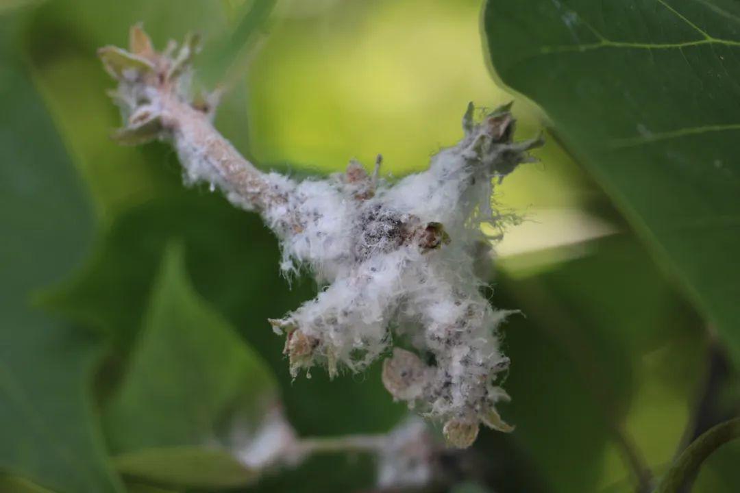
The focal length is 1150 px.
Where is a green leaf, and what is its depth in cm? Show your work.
Position in the image: (188, 392)
Edge pixels: (179, 246), (188, 485)
Size in the image = √((188 − 179)² + (485 − 246)²) = 239 px
Actual size ≈ 3.3 cm
Distance = focal length × actual size ÷ size in the image = 1150 × 3.3 ÷ 239 = 15.9 cm
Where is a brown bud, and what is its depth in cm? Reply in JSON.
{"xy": [404, 374], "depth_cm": 11.5}
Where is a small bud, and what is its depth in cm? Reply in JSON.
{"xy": [123, 63], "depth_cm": 13.5}
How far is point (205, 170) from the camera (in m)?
0.124
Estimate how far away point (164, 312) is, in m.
0.156
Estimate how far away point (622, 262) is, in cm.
18.0
